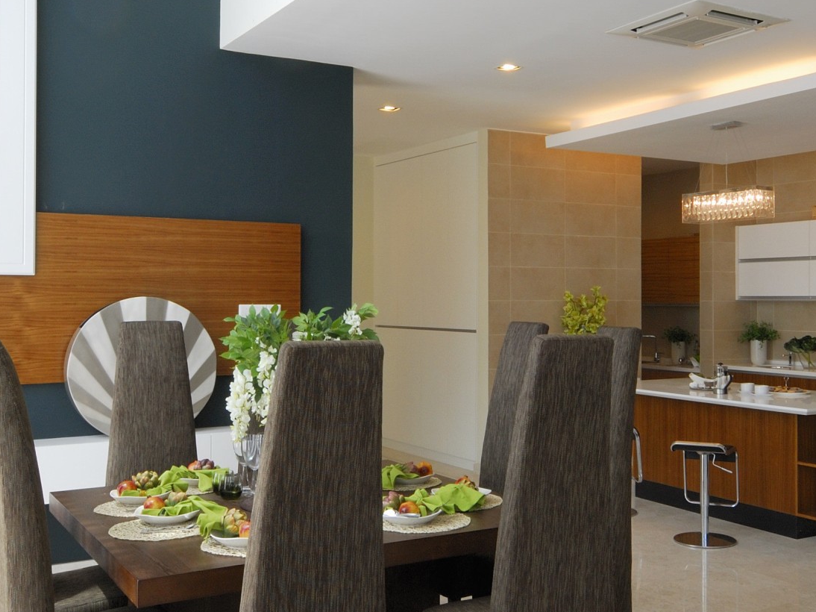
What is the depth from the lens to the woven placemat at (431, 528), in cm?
284.8
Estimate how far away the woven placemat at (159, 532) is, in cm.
277.1
